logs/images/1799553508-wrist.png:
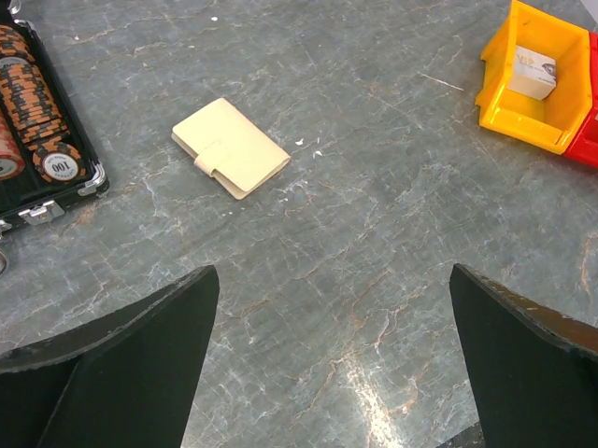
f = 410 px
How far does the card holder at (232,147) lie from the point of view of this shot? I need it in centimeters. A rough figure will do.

Around 43 cm.

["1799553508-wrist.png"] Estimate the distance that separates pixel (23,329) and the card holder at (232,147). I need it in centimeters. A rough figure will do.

Around 24 cm.

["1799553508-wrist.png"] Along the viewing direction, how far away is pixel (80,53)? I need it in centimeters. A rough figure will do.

Around 48 cm.

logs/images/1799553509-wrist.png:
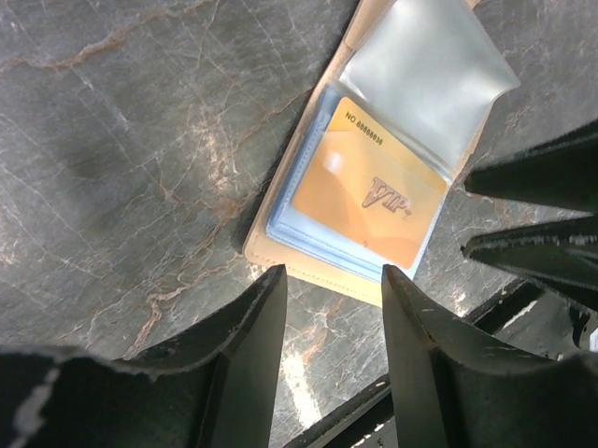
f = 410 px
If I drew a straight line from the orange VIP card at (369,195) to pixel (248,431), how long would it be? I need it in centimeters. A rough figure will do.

Around 13 cm.

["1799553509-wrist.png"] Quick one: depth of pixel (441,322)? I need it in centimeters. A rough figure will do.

Around 9 cm.

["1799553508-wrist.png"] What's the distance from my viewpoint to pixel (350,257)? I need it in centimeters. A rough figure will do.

Around 43 cm.

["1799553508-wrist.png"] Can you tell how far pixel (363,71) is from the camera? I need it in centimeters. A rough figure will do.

Around 53 cm.

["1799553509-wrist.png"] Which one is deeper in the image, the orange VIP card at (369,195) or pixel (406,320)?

The orange VIP card at (369,195).

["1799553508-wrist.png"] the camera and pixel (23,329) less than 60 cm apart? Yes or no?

Yes.

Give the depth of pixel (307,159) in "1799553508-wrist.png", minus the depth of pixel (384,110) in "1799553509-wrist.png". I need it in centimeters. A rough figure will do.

27 cm.

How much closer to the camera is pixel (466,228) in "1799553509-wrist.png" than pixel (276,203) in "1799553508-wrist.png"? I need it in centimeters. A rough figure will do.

19 cm.

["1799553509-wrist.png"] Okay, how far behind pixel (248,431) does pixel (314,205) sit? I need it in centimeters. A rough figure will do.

Around 10 cm.

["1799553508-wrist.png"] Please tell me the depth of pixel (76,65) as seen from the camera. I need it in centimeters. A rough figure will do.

Around 47 cm.

